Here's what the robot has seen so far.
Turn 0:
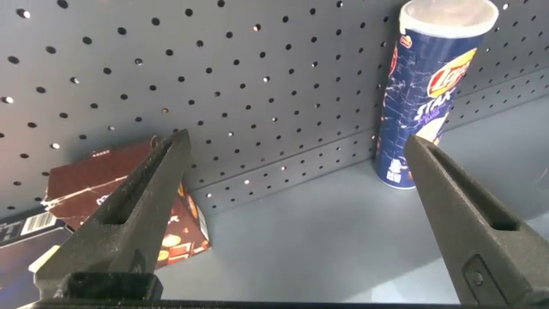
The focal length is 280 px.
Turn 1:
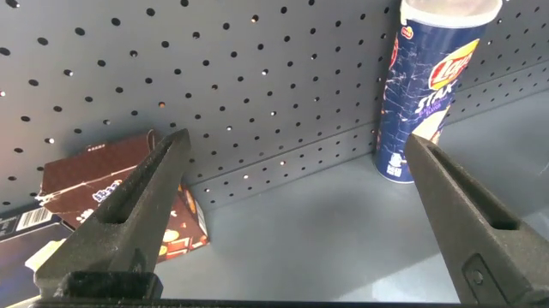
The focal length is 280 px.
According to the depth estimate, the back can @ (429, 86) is 26.0 centimetres from the camera.
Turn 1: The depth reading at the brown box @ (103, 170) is 20.4 centimetres.
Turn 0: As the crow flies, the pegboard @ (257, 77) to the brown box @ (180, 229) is 16.0 centimetres.
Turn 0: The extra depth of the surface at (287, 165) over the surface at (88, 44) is 15.1 centimetres.
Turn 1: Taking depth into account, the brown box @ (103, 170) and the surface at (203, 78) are 10.2 centimetres apart.
